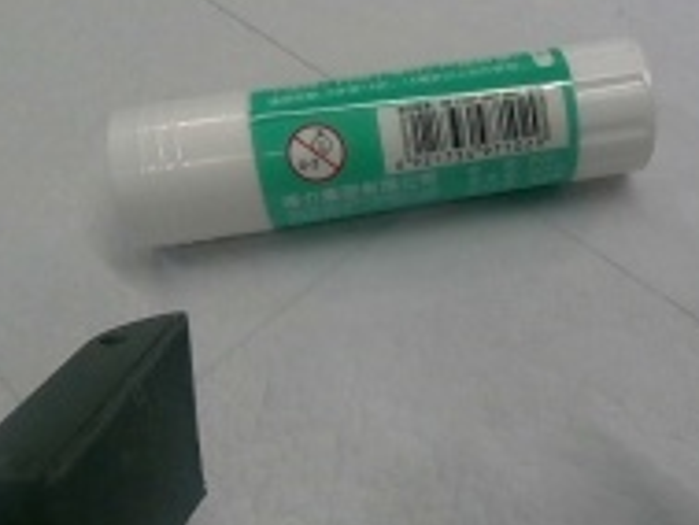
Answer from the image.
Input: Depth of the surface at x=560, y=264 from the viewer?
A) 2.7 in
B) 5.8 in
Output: B) 5.8 in
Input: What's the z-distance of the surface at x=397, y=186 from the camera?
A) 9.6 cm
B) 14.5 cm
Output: B) 14.5 cm
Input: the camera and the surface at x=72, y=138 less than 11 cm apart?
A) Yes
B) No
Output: B) No
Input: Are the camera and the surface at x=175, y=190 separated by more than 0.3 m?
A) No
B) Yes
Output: A) No
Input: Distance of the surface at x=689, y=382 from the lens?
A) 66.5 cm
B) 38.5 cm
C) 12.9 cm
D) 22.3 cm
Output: C) 12.9 cm
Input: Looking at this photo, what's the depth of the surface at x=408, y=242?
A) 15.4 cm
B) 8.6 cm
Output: A) 15.4 cm
